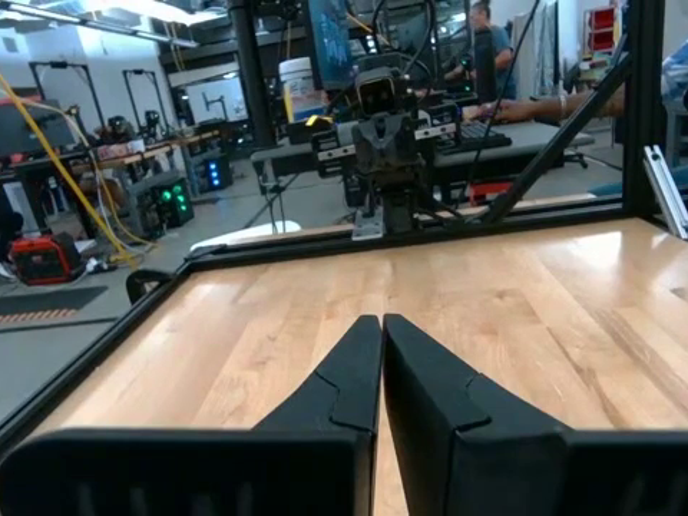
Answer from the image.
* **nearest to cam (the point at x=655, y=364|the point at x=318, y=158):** The point at x=655, y=364.
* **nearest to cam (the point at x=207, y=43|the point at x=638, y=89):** The point at x=638, y=89.
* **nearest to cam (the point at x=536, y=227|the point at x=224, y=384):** The point at x=224, y=384.
